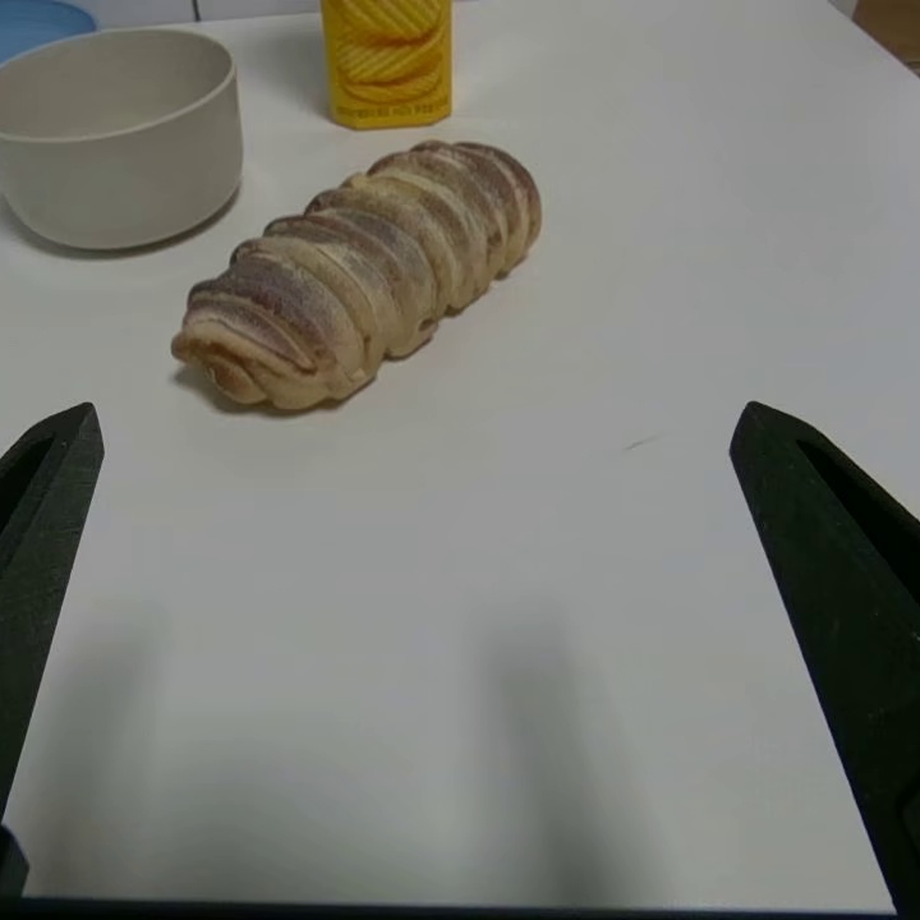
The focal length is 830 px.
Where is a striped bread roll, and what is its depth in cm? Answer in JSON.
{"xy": [332, 295], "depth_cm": 26.0}
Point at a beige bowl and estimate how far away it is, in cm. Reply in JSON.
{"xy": [49, 110], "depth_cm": 38.7}
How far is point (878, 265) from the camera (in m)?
0.32
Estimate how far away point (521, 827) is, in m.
0.18
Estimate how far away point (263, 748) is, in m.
0.20
